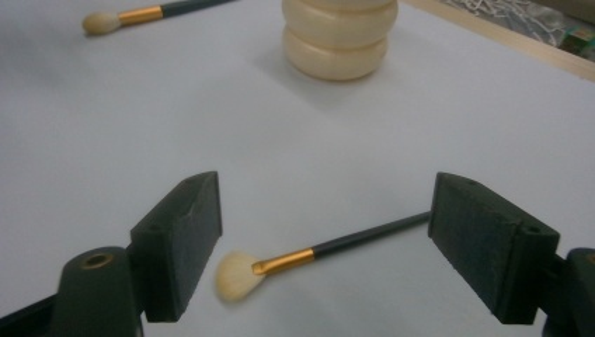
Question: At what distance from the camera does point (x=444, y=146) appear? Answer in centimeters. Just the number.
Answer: 24.4

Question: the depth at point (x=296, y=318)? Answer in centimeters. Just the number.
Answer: 16.2

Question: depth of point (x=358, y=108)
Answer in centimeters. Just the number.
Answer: 26.8

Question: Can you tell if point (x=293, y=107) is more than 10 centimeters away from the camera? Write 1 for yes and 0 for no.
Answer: 1

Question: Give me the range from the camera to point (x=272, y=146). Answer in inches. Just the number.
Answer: 9.3

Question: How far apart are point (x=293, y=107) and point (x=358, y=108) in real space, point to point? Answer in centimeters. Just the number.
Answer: 5.7

